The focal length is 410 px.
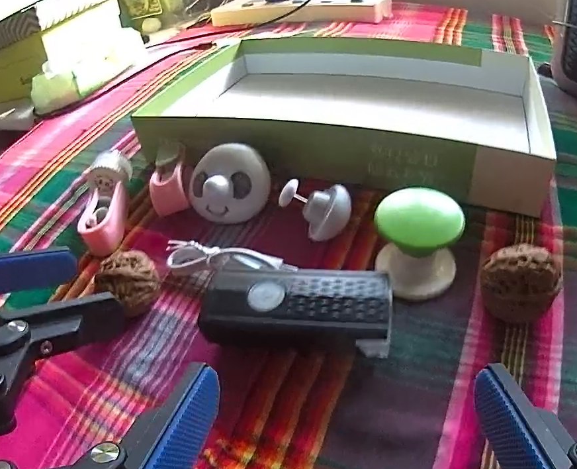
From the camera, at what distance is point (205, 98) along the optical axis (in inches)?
11.97

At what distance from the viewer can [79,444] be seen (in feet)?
0.416

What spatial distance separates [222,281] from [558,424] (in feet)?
0.374

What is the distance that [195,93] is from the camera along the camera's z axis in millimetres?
292

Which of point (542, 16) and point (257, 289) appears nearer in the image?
point (257, 289)

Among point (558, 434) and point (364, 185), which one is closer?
point (558, 434)

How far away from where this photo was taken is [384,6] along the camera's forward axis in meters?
0.455

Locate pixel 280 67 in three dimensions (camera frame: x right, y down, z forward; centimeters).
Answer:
(-1.0, -14.4, 33.3)

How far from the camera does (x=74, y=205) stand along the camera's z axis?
0.248 meters

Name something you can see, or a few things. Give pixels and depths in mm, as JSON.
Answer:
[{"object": "black rectangular speaker", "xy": [297, 309], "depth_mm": 129}, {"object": "shallow green-and-white cardboard box", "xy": [347, 137], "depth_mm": 189}]

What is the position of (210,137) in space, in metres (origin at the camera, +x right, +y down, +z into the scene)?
(-0.045, -0.055, 0.224)

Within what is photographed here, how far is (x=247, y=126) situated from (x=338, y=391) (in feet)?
0.459

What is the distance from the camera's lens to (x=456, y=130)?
235 millimetres

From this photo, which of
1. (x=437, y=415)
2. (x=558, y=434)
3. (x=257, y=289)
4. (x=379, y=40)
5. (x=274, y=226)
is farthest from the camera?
(x=379, y=40)

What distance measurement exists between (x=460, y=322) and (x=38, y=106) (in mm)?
498

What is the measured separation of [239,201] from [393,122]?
0.120 metres

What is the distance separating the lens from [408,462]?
107 mm

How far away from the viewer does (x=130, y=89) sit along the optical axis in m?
0.393
